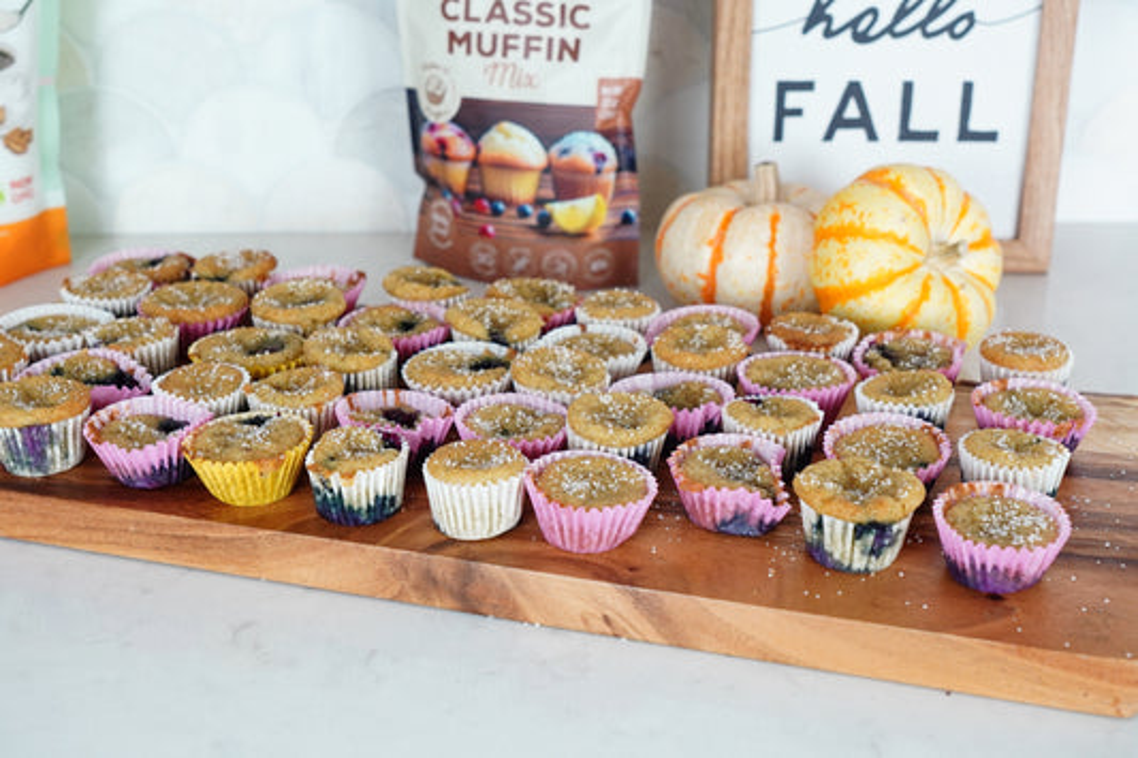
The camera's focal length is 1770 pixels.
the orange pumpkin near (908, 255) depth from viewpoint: 82.2 cm
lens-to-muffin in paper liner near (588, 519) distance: 64.2 cm
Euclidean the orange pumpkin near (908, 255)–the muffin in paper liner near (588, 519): 25.8 cm
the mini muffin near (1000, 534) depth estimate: 62.5 cm
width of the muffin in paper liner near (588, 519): 4.1 cm
